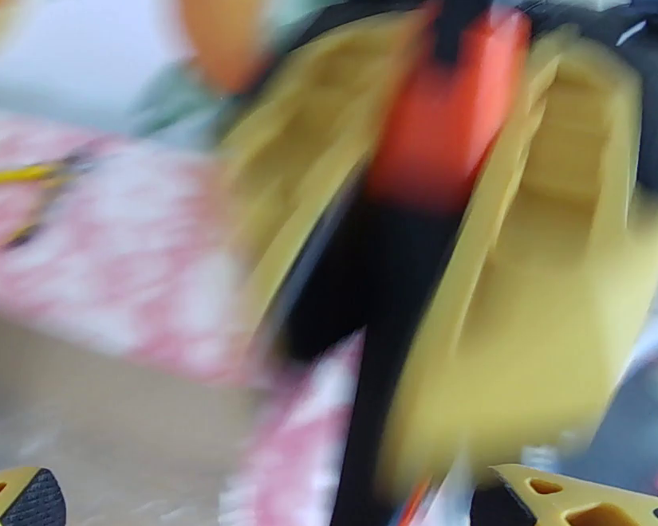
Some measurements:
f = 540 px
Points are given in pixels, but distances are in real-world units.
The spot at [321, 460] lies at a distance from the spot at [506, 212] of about 0.400 m.
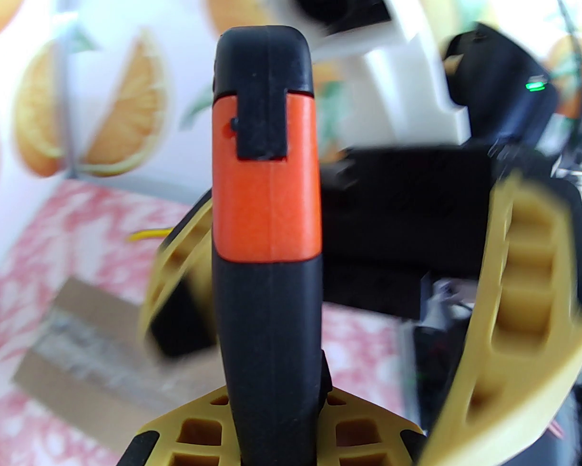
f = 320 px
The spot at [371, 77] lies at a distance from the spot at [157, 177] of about 0.604 m.
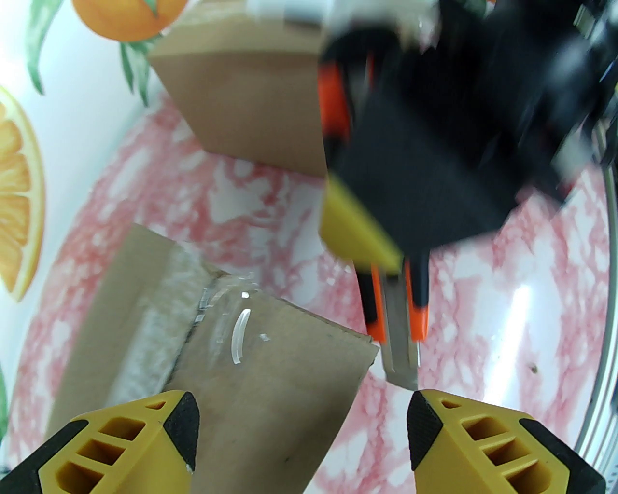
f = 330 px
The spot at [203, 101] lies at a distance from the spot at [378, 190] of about 0.251 m.
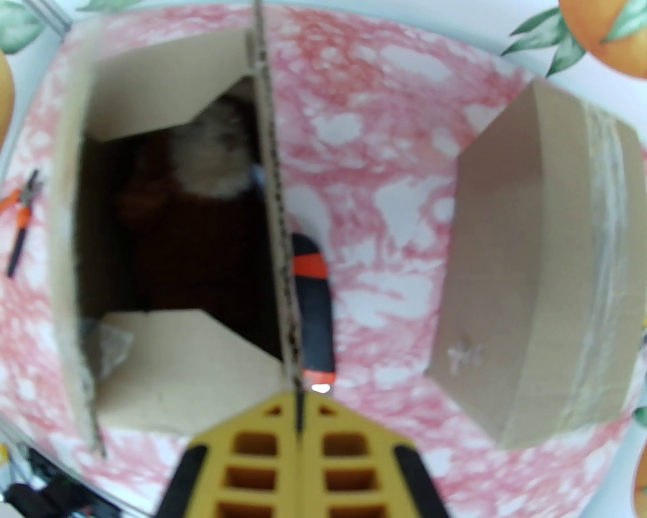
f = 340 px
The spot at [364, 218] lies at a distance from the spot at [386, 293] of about 0.074 m.
